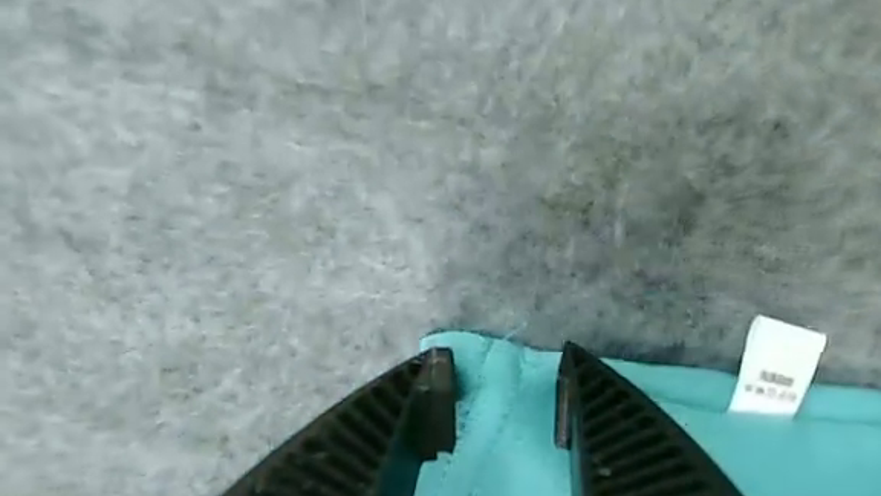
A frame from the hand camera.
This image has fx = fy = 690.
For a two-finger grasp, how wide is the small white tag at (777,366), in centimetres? 1.4
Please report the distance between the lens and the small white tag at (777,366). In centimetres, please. 13.4
